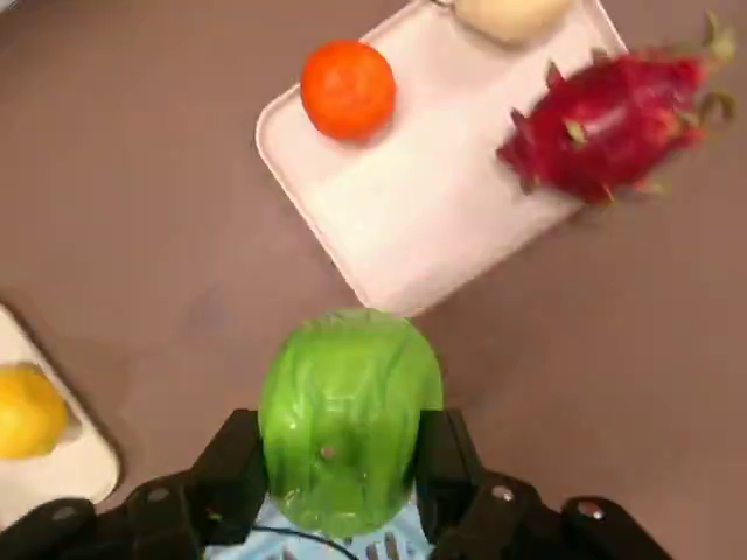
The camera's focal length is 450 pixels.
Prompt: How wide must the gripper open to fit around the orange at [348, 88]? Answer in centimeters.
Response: 7.0cm

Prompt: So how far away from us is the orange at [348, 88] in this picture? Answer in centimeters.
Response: 32.0cm

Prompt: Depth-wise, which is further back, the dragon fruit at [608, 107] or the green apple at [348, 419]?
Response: the dragon fruit

